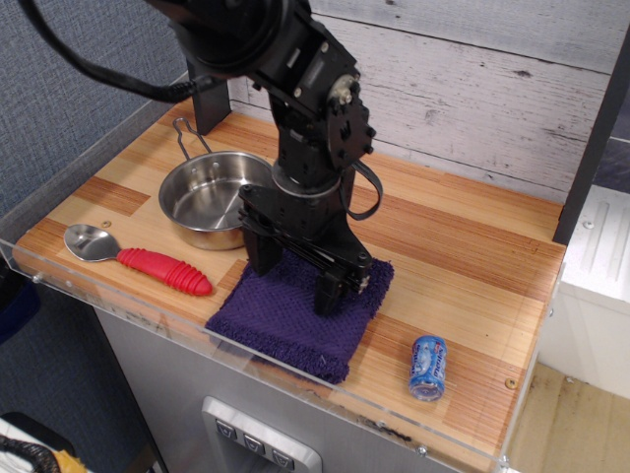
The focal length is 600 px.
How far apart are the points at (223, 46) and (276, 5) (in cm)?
2.4
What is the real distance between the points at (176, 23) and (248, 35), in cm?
2.8
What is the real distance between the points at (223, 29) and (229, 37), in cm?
1.0
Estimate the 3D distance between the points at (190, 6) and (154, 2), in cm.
2.0
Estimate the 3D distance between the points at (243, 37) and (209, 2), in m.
0.02
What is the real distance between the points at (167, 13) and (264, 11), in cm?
3.4
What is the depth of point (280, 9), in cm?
21.5
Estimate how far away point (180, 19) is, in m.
0.21
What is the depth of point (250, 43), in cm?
21.5
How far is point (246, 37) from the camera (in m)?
0.21
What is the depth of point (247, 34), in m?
0.21
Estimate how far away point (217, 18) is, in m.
0.20
